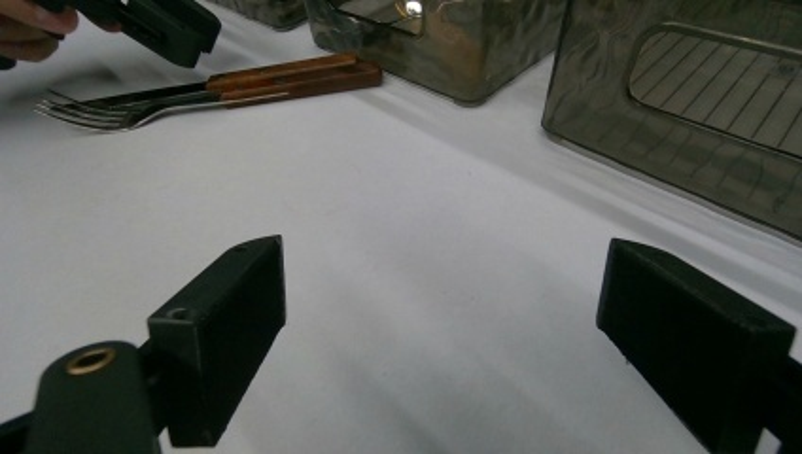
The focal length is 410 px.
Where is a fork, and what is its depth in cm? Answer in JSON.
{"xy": [335, 72], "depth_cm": 24.9}
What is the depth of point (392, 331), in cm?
14.3
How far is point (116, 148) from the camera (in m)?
0.237
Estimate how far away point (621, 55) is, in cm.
15.6
